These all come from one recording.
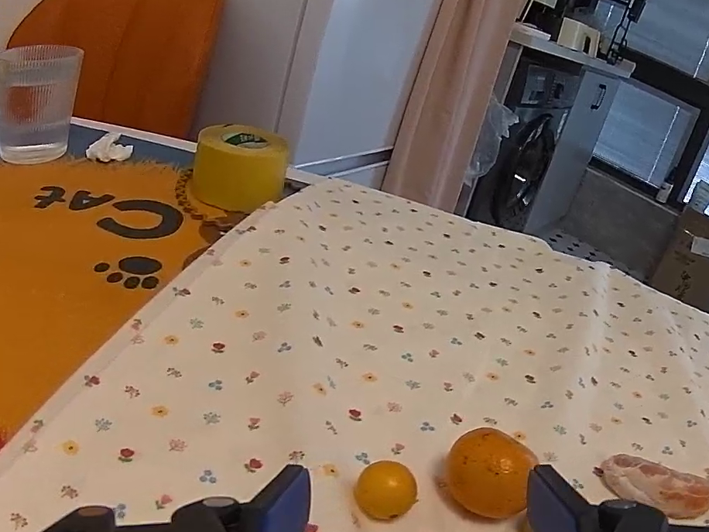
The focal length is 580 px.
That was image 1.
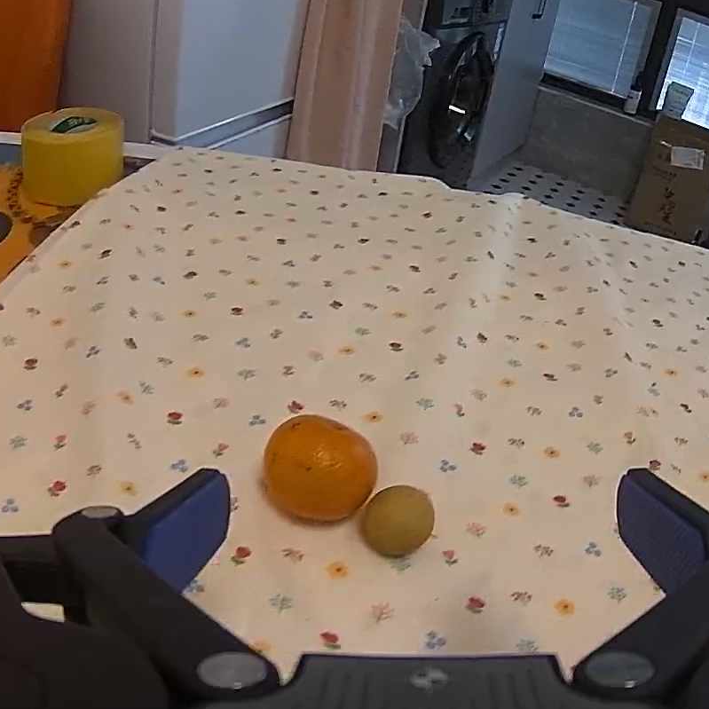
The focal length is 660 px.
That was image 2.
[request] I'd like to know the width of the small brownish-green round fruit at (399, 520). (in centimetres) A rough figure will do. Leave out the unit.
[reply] 3
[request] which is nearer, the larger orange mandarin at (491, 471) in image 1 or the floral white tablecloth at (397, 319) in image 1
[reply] larger orange mandarin
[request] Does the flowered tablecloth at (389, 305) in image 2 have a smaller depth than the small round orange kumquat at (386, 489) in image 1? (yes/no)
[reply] No.
